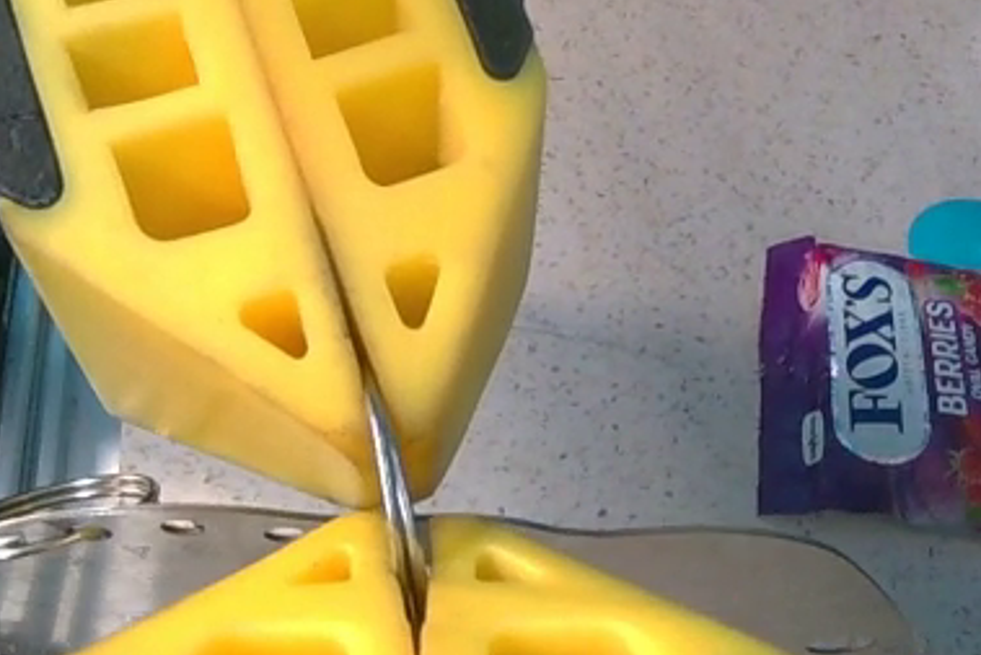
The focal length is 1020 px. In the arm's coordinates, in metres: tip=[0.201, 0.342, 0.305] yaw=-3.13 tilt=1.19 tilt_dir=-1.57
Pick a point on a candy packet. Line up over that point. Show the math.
Candy packet: pixel (938, 394)
Where the gripper would land: (420, 573)
Offset right in the picture ≈ 0.213 m
Offset up in the picture ≈ 0.173 m
Picture right, in the arm's axes = (cos(yaw), sin(yaw)) = (cos(-3.13), sin(-3.13)) = (-1.000, -0.012)
Picture up, in the arm's axes = (-sin(yaw), cos(yaw)) = (0.012, -1.000)
Move = offset right × picture right + offset up × picture up = 0.213 × (-1.000, -0.012) + 0.173 × (0.012, -1.000) = (-0.211, -0.176) m
New position = tip + move = (0.201, 0.342) + (-0.211, -0.176) = (-0.010, 0.166) m
Distance to move = √((-0.211)² + (-0.176)²) = 0.275 m
Already lined up (within 0.02 m)? 0.275 ≥ 0.02, so no
